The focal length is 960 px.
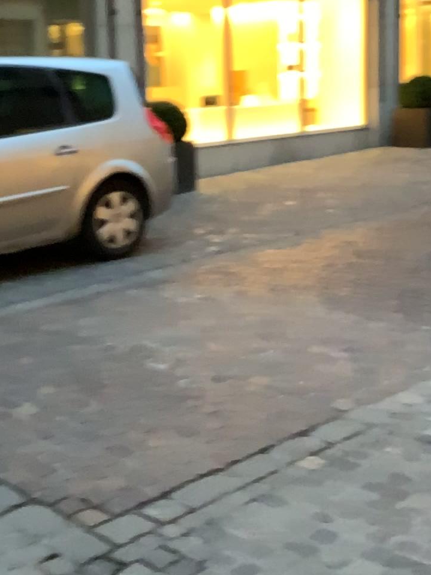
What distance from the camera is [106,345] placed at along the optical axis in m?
4.88

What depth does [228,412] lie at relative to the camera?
4.02 meters

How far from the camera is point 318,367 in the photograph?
4.55m

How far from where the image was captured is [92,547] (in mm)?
2923

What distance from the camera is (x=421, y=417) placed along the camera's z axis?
392 centimetres

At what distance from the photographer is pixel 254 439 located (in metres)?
3.75

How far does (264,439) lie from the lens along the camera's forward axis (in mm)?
3746
